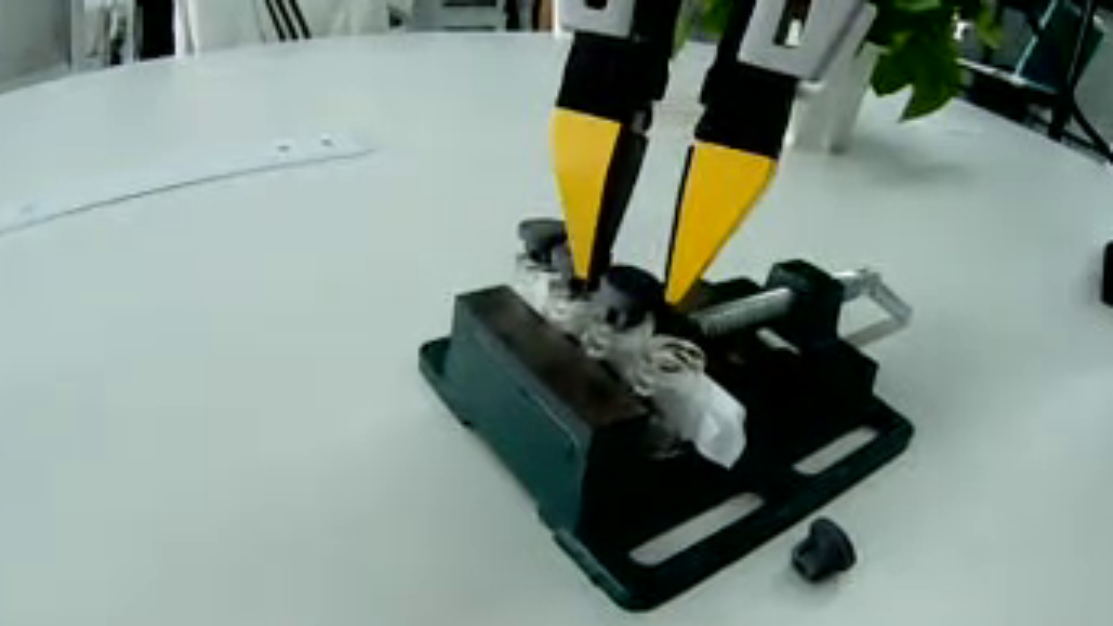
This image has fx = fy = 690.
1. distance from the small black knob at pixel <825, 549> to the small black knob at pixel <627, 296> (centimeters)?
9.7 centimetres.
